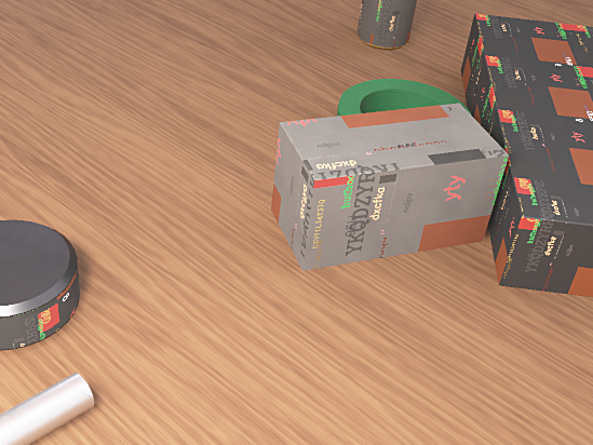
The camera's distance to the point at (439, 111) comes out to 58 centimetres.
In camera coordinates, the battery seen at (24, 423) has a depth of 41 centimetres.
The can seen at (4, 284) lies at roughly 46 centimetres from the camera.
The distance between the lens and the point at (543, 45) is 72 centimetres.
